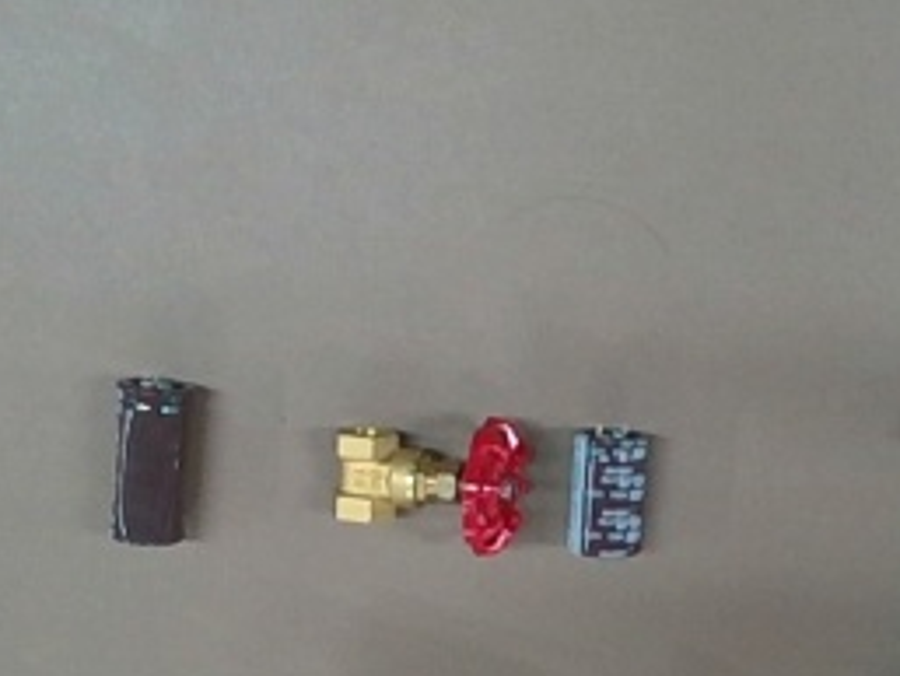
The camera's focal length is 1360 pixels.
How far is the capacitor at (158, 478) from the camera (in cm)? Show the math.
Real size ≈ 6.4 cm
Opposite edges: (156, 545), (163, 381)
Size in pixels = √((163 − 156)² + (545 − 381)²) = 164 px
Depth = focal length × real size / size in pixels = 1360 × 6.4 / 164 = 53.1 cm
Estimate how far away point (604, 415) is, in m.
0.537
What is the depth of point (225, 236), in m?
0.523
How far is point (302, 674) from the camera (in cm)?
56.5
